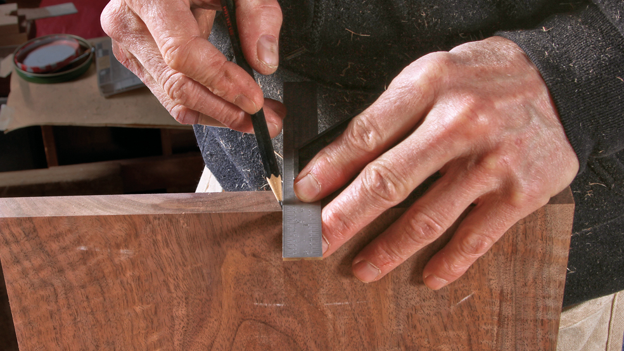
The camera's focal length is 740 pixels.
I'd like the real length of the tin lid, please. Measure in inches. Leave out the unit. 3.6
